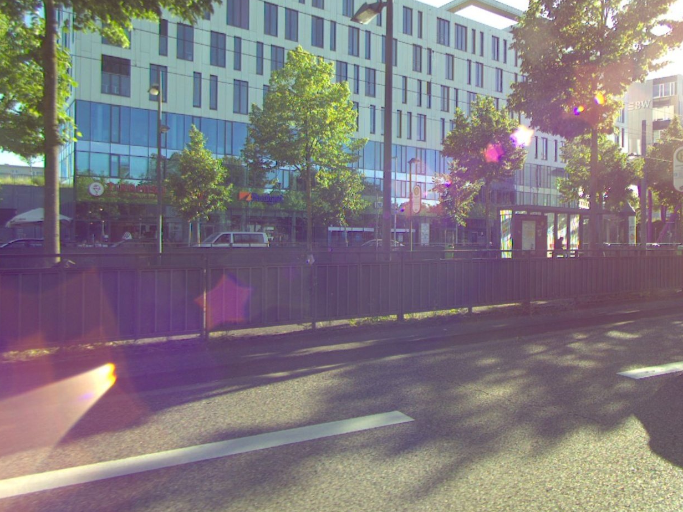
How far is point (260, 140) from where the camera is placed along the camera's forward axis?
19.1 m

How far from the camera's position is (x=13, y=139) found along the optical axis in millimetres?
14431

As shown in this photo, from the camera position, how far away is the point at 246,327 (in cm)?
668

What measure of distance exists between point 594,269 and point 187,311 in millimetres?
8013

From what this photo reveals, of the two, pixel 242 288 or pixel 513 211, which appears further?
pixel 513 211

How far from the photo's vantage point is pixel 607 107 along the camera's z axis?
1098cm

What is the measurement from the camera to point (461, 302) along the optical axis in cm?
850

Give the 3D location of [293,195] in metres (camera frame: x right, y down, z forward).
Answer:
(-4.24, -5.14, 48.47)

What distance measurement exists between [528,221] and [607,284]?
728 inches

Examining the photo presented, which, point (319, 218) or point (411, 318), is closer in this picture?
point (411, 318)

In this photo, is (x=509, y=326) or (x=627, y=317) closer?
(x=509, y=326)

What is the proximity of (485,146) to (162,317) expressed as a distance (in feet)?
78.6

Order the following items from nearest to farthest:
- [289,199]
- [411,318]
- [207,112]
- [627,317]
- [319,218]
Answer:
1. [411,318]
2. [627,317]
3. [319,218]
4. [207,112]
5. [289,199]

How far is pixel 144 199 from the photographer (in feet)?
136

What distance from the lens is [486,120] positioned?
25131 millimetres

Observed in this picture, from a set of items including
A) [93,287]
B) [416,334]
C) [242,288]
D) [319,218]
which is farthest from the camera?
[319,218]

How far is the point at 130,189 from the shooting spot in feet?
133

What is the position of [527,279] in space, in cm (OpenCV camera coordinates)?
(322, 39, 941)

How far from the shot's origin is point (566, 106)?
1055 cm

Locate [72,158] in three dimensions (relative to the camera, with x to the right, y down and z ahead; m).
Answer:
(-18.88, -6.62, 38.48)

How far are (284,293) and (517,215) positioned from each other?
23.5 meters

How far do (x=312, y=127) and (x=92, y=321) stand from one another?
14.4 m

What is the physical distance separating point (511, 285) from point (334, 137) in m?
12.9
